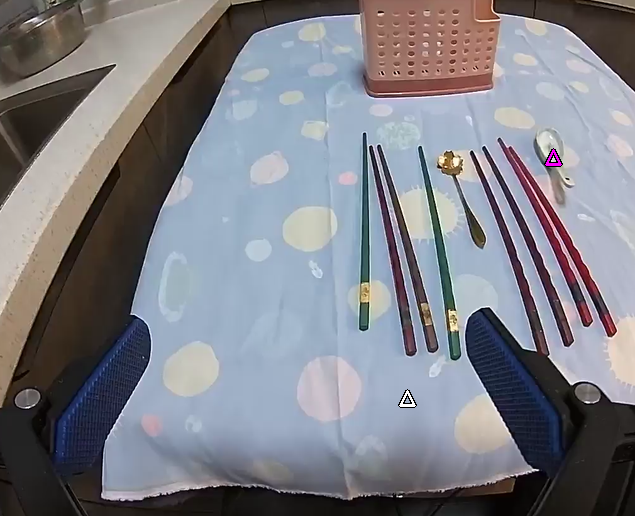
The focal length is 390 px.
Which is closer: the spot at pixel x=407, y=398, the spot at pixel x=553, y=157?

the spot at pixel x=407, y=398

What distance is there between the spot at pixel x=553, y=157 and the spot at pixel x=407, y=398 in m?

about 0.311 m

